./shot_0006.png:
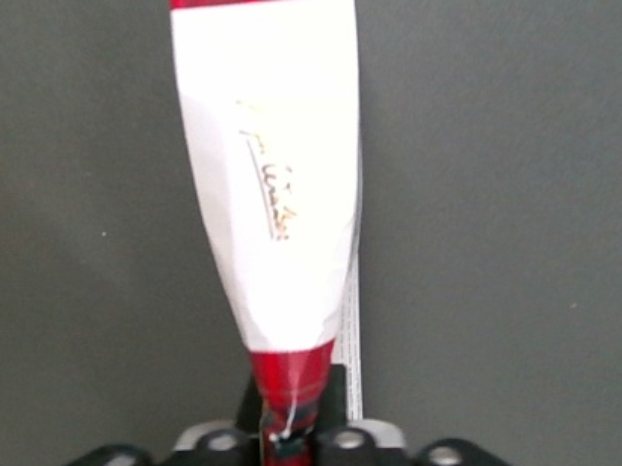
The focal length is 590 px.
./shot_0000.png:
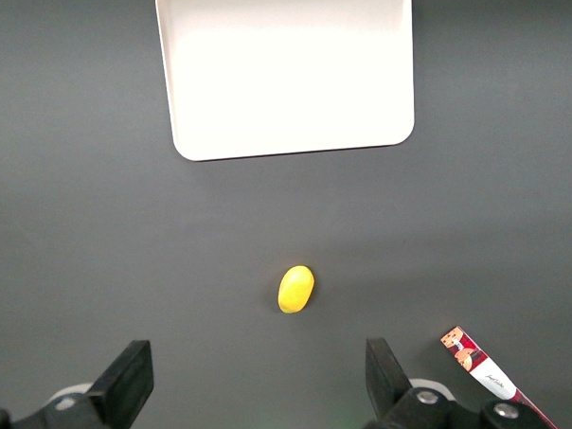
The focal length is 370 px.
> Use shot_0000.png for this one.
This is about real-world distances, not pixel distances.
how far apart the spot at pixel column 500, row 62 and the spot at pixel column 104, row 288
746 mm
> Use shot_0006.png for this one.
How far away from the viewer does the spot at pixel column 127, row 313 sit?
220 mm
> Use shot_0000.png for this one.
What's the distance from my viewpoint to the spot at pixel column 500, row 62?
576 mm
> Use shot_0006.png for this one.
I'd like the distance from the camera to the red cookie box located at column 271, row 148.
116 mm
